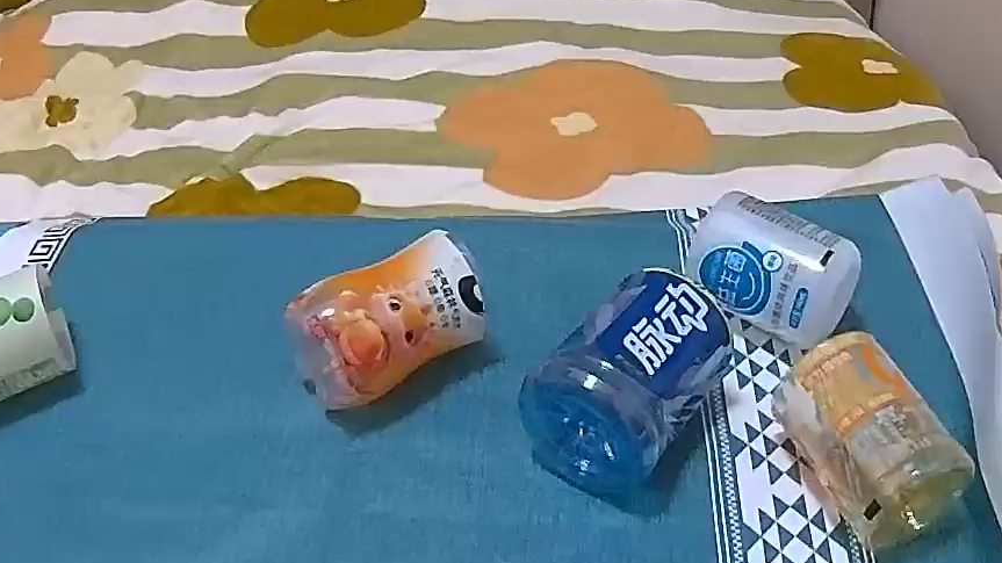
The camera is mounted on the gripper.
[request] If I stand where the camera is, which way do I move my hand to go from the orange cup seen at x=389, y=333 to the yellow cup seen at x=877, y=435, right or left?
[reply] Right.
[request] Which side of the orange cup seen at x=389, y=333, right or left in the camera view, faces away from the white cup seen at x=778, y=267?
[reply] Left.
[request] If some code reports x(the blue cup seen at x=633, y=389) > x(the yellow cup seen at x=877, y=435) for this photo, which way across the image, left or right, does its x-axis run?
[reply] Left.
